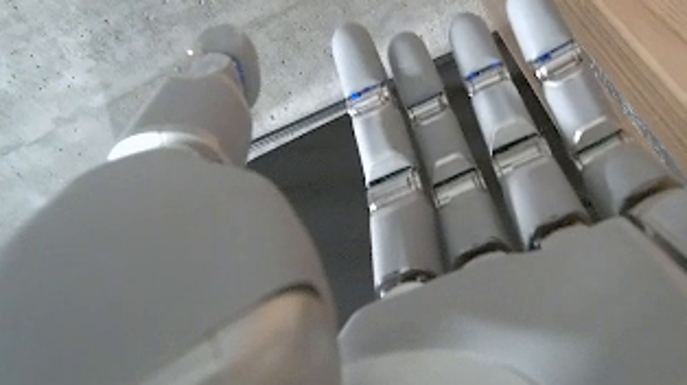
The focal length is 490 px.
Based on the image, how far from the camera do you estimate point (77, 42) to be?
33.72 inches

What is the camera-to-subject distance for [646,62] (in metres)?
0.297

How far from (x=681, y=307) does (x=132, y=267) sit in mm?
62

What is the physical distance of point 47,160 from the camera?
1.035 metres

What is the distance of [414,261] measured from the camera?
11.7 centimetres

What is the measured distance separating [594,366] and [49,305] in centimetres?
5.7

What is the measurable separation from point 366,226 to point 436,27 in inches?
15.52

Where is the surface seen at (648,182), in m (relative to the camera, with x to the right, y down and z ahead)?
(0.068, -0.002, 0.098)

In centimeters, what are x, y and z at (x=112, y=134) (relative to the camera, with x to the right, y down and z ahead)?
(-42.4, -10.7, 100.9)

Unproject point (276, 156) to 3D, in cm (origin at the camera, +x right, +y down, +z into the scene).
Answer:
(-12.3, -6.9, 99.7)

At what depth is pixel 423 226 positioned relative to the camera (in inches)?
4.87

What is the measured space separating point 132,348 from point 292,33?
2.918 ft

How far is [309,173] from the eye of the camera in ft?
3.045

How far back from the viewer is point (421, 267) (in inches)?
4.55

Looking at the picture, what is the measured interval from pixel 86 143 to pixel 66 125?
0.156ft

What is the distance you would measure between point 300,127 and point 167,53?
0.872 feet

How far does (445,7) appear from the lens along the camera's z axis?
0.896 m

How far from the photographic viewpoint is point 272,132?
104.9cm
